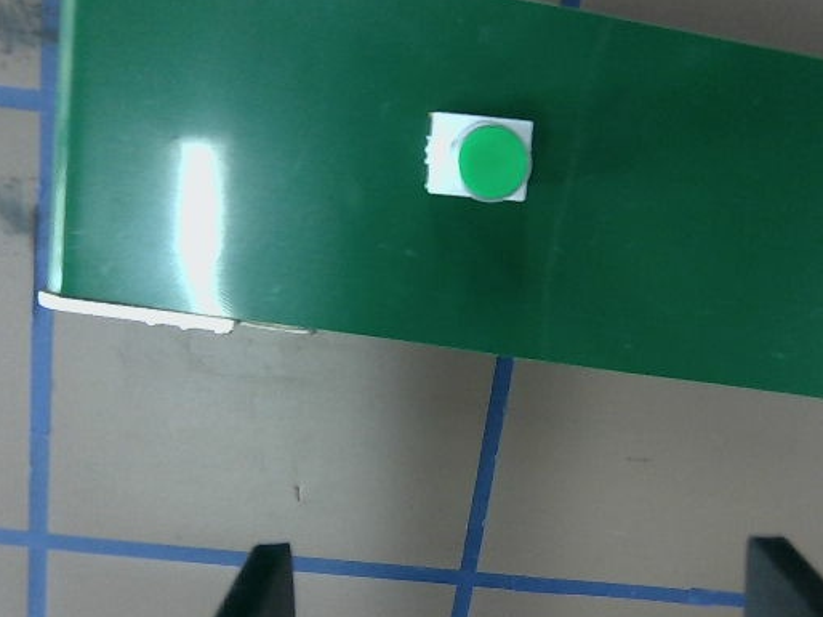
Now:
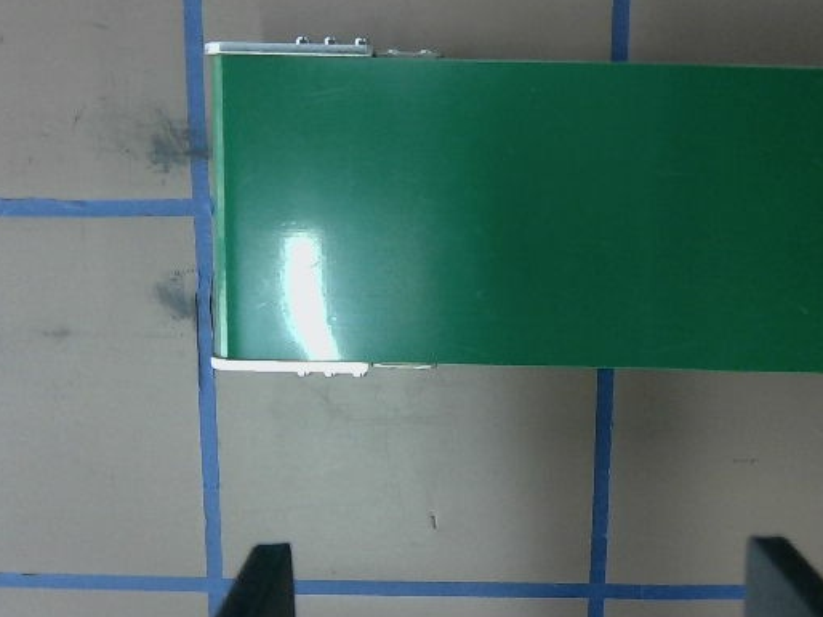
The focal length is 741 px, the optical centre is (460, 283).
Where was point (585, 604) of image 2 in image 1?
[452, 591]
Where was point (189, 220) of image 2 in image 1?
[34, 116]
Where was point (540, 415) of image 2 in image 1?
[429, 390]
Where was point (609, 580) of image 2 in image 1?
[480, 569]
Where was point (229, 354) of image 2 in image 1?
[64, 291]
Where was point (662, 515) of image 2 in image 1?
[545, 506]
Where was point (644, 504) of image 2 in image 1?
[528, 493]
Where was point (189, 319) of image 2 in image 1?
[25, 236]
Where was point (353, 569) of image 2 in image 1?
[200, 536]
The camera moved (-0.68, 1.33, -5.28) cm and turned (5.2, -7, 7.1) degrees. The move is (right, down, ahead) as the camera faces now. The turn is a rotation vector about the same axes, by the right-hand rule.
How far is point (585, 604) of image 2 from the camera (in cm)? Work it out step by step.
In image 1: (452, 591)
Lens distortion: small
Corrected for the turn = (452, 591) rotated by (-5.2, 7, -7.1) degrees = (589, 669)
Parallax in y = 669 - 604 = 65 px
Pixels from centre = 669 - 283 = 386 px
Depth = (focal length * move down - pixels from centre * move ahead) / parallax = (741 * 1.33 - 386 * (-5.28)) / 65 = (985.53 - (-2038.08)) / 65 = 3023.61 / 65 = 46.5 cm
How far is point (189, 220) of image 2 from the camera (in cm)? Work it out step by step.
In image 1: (34, 116)
Lens distortion: small
Corrected for the turn = (34, 116) rotated by (-5.2, 7, -7.1) degrees = (140, 238)
Parallax in x = 140 - 189 = -49 px
Pixels from centre = 140 - 460 = -320 px
Depth = (focal length * move right - pixels from centre * move ahead) / parallax = (741 * (-0.68) - (-320) * (-5.28)) / (-49) = (-503.88 - 1689.6) / (-49) = -2193.48 / (-49) = 44.8 cm
